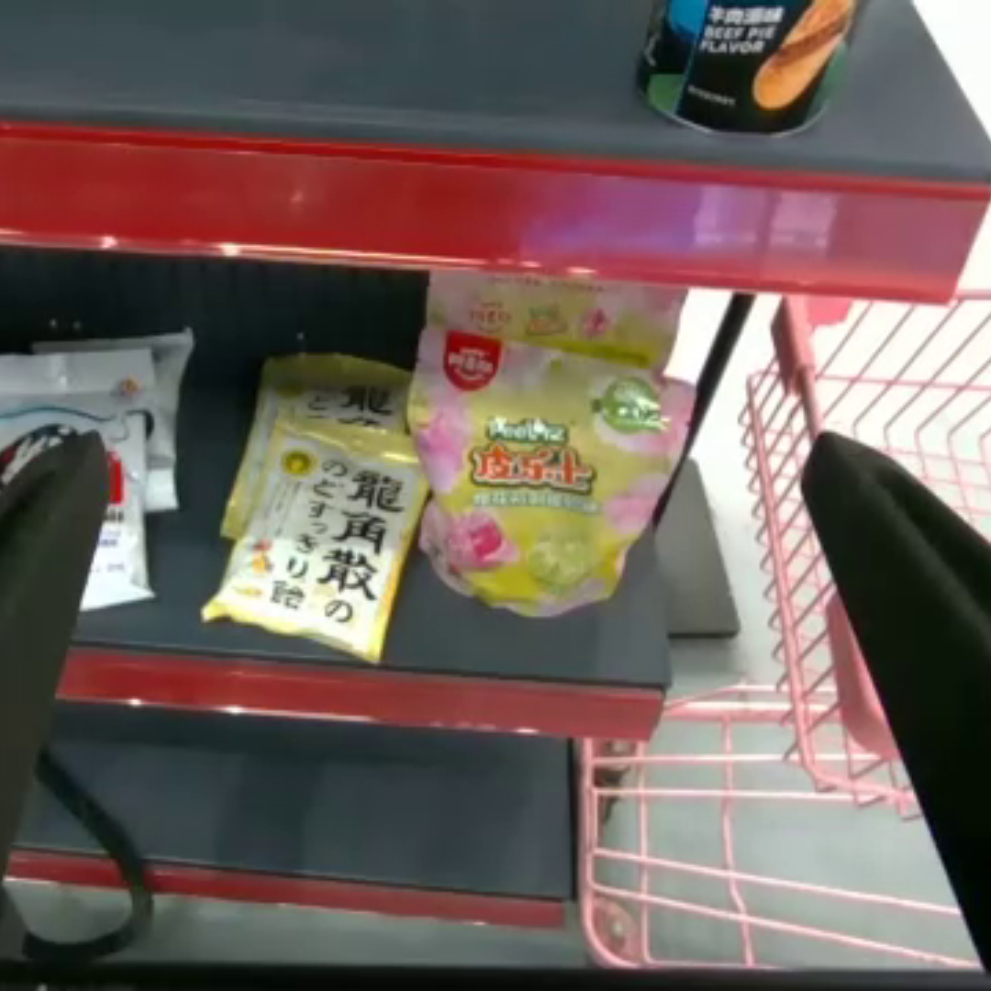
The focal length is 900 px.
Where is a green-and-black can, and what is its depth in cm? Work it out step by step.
Location: (744, 56)
Edge pixels: (640, 67), (840, 67)
Size in the image = 840 − 640 = 200 px
True size ≈ 6.2 cm
Depth = focal length × true size ÷ size in the image = 900 × 6.2 ÷ 200 = 27.9 cm
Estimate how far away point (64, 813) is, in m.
0.97
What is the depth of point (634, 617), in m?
0.67
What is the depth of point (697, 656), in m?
1.20
